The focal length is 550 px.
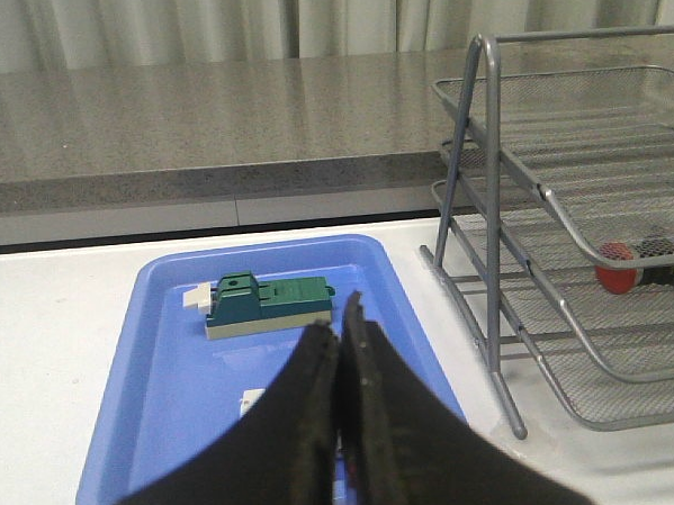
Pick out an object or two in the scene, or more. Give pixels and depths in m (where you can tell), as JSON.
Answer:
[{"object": "rack", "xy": [564, 212], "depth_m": 0.342}, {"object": "button", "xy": [616, 280]}]

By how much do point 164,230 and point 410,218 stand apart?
32.2 centimetres

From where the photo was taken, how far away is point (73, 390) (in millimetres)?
486

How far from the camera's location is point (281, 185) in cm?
69.1

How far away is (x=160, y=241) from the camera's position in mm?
718

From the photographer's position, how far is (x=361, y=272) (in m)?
0.619

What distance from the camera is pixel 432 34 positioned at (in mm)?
1294

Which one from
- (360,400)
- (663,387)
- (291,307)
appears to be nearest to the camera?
(360,400)

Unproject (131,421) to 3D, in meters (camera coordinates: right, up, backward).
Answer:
(-0.158, -0.129, -0.433)

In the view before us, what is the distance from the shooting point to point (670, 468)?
1.301 feet

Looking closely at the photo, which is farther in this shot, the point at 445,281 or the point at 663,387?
the point at 445,281

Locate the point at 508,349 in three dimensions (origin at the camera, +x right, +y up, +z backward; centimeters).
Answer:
(15.7, -8.9, -51.2)

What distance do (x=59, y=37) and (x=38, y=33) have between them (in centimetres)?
4.4

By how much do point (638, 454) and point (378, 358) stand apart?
15.63 inches

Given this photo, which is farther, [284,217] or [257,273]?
[284,217]

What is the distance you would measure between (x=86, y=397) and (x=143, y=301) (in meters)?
0.104

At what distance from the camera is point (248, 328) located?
0.530 metres

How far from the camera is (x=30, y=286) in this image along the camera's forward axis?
0.630m
